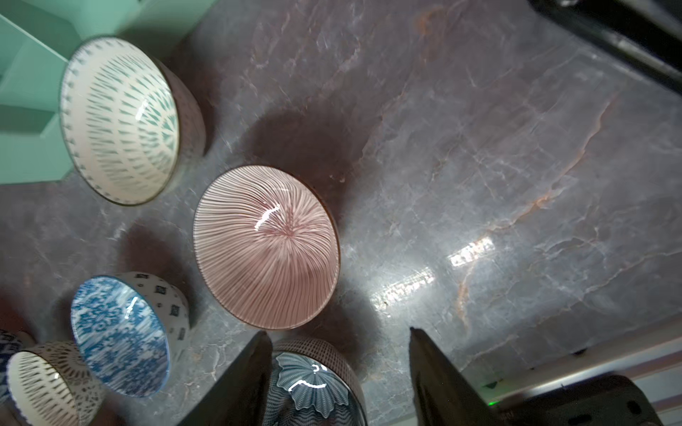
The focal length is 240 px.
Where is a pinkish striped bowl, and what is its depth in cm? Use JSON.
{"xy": [266, 240], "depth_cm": 21.7}
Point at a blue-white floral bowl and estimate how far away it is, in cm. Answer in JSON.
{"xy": [129, 309], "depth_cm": 26.9}
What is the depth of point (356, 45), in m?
0.19
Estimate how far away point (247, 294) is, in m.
0.20
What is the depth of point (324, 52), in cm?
19.5
